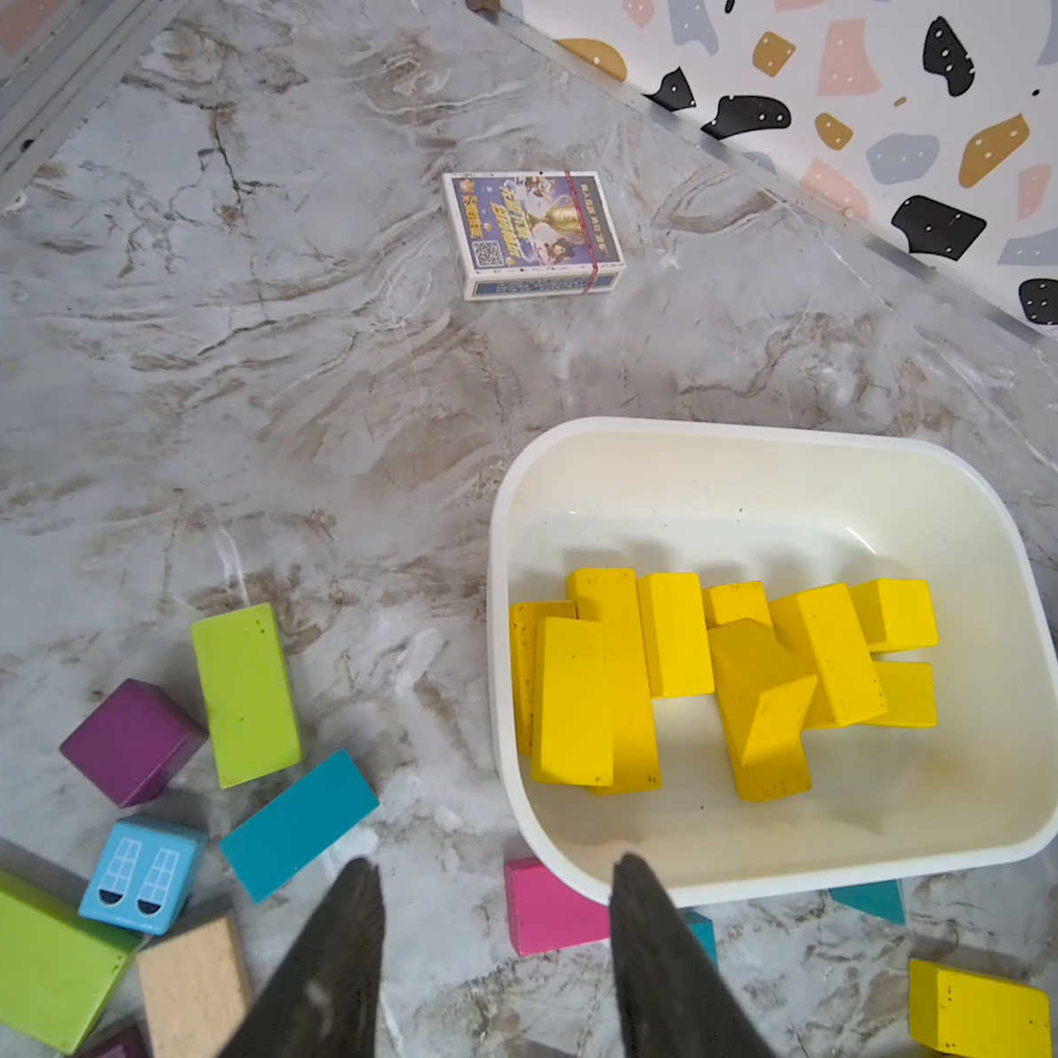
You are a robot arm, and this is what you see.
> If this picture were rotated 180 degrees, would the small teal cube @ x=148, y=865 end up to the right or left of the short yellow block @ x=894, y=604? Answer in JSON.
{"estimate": "right"}
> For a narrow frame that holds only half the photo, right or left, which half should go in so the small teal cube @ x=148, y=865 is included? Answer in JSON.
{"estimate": "left"}
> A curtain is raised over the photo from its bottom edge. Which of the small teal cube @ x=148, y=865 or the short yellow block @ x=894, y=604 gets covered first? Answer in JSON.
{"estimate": "the small teal cube"}
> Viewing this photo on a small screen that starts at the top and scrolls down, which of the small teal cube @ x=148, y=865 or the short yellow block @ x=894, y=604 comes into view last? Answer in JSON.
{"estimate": "the small teal cube"}
